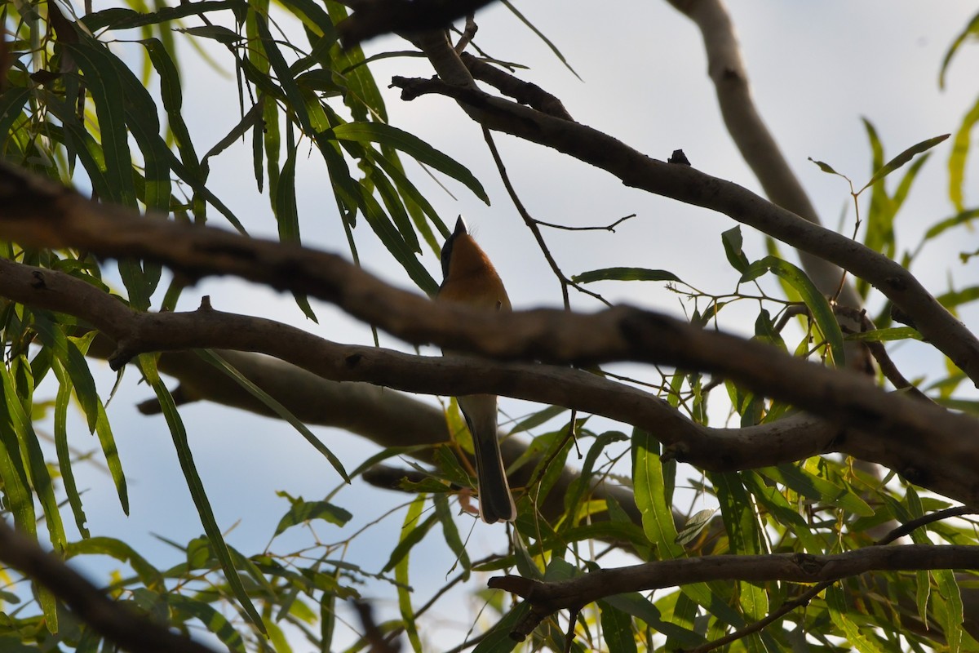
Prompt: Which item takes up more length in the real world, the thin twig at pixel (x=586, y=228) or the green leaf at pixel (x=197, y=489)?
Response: the green leaf

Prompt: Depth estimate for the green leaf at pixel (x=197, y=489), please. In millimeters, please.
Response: 716mm

